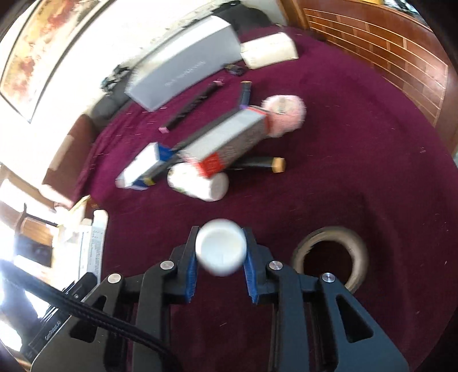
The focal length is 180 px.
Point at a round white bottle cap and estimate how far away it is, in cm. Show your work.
Position in the image: (220, 240)
Edges: (195, 247), (246, 247)
Size in the image = 246 - 195 = 51 px
Actual size ≈ 2.7 cm
Depth = focal length · actual size / size in the image = 180 · 2.7 / 51 = 9.5 cm
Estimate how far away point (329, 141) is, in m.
0.154
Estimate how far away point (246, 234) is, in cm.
10.3
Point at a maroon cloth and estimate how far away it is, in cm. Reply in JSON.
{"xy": [369, 167], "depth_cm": 12.1}
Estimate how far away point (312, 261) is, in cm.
11.7
